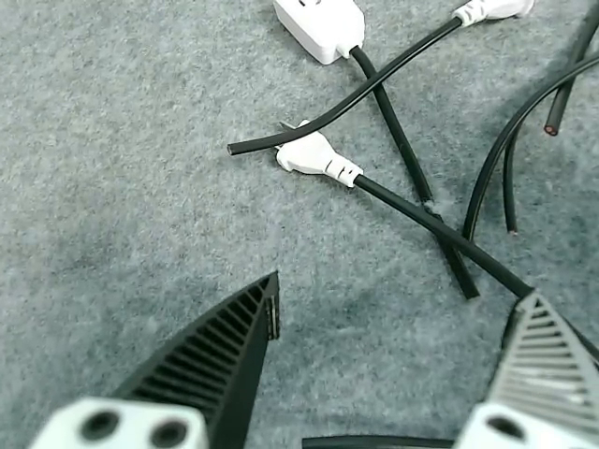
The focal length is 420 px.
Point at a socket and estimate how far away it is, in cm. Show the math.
Location: (323, 22)
Edges: (289, 32), (364, 32)
Apparent size = 364 - 289 = 75 px
Actual size ~ 4.0 cm
Distance = focal length * actual size / apparent size = 420 * 4.0 / 75 = 22.4 cm
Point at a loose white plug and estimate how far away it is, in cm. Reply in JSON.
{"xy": [318, 154], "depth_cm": 18.9}
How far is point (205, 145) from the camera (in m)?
0.220
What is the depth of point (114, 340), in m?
0.192
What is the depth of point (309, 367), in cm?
16.9
